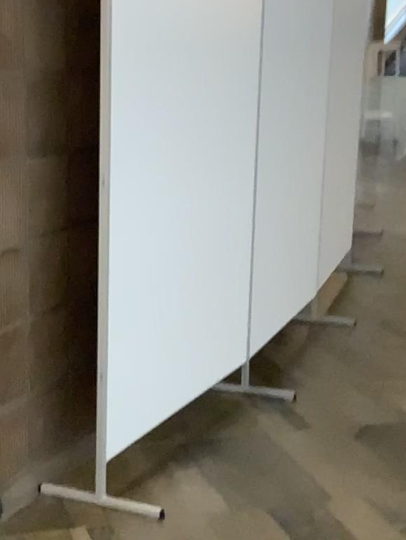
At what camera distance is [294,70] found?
15.5 ft

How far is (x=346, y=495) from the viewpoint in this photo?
3.66 m

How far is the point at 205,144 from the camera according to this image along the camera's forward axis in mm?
4001

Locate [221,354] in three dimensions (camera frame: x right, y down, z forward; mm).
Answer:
(72, 334, 4454)

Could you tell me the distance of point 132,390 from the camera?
143 inches

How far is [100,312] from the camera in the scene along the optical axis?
3466 mm

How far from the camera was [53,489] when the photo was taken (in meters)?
3.59

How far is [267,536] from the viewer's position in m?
3.35

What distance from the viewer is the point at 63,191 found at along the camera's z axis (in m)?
3.57

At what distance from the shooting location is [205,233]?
4117 mm
